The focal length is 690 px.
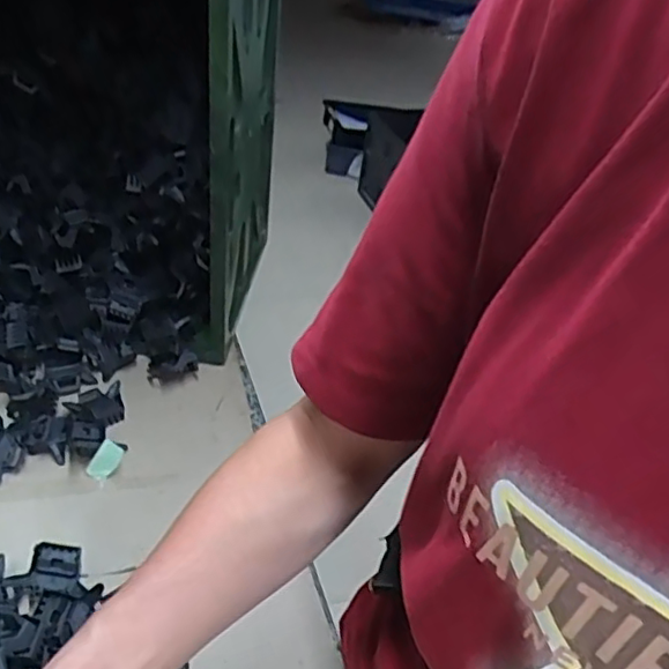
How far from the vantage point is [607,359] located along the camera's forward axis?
0.197 m

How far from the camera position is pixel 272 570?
365mm

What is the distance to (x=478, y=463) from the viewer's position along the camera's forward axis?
22.4 cm

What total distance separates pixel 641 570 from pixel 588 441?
3.7 centimetres

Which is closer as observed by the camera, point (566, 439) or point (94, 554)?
point (566, 439)

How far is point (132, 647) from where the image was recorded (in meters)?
0.312

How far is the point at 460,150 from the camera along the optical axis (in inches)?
10.55

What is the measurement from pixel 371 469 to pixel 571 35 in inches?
9.35

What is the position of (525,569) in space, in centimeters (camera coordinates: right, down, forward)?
(5.7, 7.2, 20.8)

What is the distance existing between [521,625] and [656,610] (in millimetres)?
42

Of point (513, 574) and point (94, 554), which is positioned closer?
point (513, 574)

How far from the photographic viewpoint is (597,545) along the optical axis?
7.59 inches

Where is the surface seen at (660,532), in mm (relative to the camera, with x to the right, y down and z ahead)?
(83, 52, 184)

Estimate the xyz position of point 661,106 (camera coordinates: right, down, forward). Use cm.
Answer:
(8.1, -5.5, 19.9)

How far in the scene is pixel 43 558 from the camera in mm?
545

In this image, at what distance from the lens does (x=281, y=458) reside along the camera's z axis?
0.373 metres

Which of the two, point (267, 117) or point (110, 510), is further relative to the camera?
point (267, 117)

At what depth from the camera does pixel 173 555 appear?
337 mm

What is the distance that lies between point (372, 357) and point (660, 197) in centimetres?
14.4

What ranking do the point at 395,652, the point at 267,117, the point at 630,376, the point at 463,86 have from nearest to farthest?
the point at 630,376, the point at 463,86, the point at 395,652, the point at 267,117

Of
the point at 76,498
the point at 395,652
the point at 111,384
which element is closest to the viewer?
the point at 395,652

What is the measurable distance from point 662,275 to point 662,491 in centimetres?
5.4

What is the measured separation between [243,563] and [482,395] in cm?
18.3
